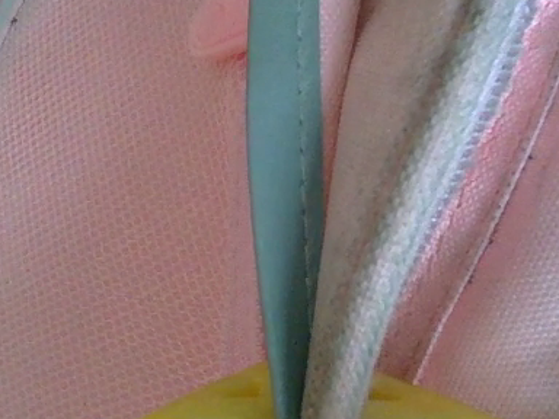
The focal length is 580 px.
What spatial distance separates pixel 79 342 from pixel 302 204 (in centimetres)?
6.5

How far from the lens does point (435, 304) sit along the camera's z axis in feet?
0.297

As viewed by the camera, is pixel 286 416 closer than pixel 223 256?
Yes

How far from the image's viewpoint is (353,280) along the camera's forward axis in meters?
0.068

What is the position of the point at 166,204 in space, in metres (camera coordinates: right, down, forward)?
(-0.023, -0.001, 0.119)

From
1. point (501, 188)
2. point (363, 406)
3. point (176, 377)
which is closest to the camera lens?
point (363, 406)

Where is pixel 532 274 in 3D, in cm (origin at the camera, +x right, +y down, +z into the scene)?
(3.9, 1.0, 8.9)

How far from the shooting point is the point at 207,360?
0.381 ft

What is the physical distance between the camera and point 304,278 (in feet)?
0.256

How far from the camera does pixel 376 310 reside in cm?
6.8

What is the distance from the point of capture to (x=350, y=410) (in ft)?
0.232

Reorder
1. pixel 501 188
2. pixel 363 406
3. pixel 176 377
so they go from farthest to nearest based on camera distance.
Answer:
1. pixel 176 377
2. pixel 501 188
3. pixel 363 406

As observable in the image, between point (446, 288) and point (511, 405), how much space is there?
0.019 meters

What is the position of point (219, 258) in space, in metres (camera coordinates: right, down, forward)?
(-0.012, 0.010, 0.118)

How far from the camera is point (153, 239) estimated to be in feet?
0.387

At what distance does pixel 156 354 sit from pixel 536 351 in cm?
7.0

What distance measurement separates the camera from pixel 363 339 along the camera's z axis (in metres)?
0.068

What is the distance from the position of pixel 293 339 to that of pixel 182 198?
2.06 inches

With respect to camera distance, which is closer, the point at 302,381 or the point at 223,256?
the point at 302,381

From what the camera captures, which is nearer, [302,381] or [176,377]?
[302,381]

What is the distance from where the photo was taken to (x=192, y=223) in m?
0.118

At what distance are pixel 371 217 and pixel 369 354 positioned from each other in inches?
0.63

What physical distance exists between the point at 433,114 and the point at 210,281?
63 millimetres
